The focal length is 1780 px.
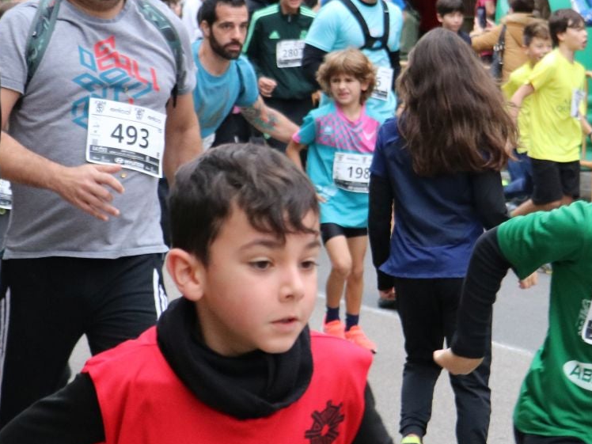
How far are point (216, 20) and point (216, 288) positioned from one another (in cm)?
555

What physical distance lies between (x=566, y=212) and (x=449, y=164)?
1.92 metres

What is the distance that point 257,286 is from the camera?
2.79 meters

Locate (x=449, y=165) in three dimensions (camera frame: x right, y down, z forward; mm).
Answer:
(527, -193, 6069)

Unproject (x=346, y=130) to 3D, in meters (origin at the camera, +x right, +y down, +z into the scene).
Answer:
(0.25, -0.45, 8.88)

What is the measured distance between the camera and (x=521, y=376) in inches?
328

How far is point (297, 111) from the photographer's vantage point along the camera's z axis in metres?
11.2

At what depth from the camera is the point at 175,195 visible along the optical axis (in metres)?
2.94

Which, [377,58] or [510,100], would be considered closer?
[377,58]

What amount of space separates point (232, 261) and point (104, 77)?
225 cm

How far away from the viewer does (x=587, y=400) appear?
13.4ft

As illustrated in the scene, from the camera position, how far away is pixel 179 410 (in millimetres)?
2862

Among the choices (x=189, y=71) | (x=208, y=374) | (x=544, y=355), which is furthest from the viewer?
(x=189, y=71)

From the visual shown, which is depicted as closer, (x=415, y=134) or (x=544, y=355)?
(x=544, y=355)

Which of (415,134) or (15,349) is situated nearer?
(15,349)

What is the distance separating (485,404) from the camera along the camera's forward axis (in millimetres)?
6058

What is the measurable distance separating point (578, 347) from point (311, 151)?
505cm

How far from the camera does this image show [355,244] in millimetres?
9073

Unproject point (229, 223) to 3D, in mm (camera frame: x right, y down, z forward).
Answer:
(-104, 3, 2819)

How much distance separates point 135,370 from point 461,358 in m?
1.58

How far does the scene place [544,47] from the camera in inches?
484

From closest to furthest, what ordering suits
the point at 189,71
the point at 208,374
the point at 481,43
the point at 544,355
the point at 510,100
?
the point at 208,374, the point at 544,355, the point at 189,71, the point at 510,100, the point at 481,43

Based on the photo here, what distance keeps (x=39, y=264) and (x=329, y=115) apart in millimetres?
4148
